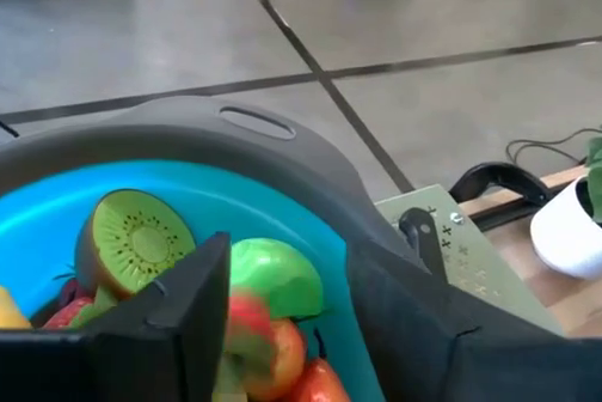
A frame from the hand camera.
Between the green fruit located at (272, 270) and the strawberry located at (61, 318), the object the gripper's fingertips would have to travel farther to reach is the strawberry.
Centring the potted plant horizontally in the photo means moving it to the left.
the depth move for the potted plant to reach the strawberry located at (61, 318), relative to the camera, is closer
